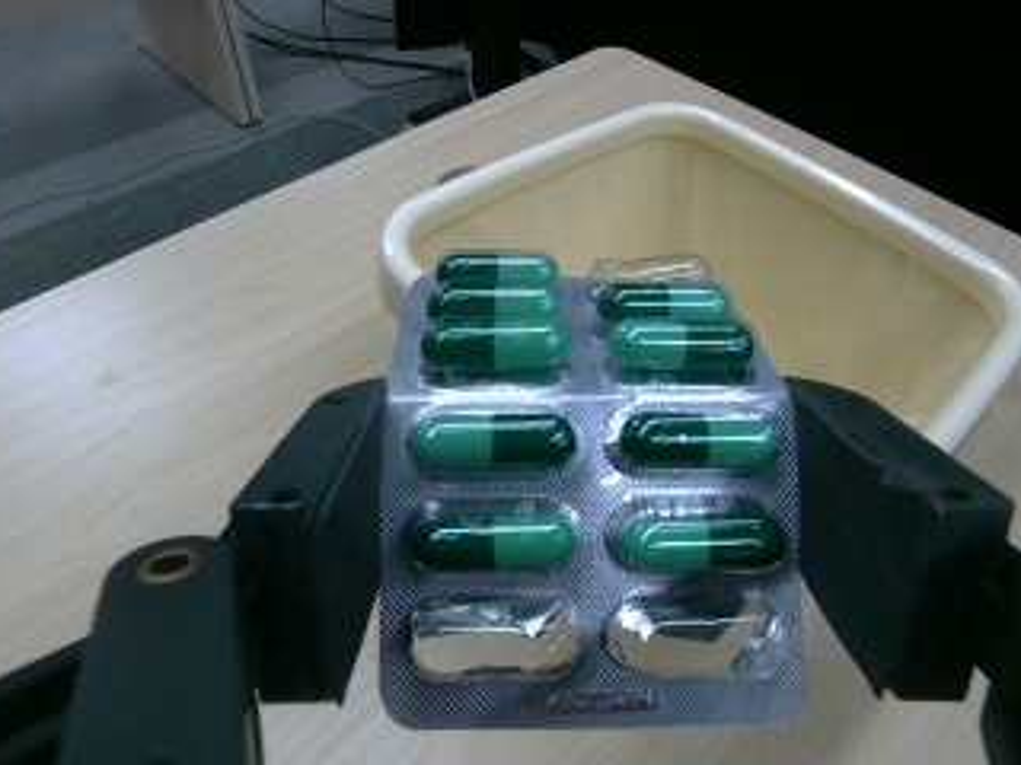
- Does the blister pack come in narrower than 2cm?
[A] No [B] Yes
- [A] No
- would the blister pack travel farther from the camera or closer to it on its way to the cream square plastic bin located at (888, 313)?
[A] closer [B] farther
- [B] farther
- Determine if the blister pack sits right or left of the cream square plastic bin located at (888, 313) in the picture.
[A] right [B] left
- [B] left
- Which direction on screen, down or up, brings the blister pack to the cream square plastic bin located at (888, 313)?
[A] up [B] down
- [A] up
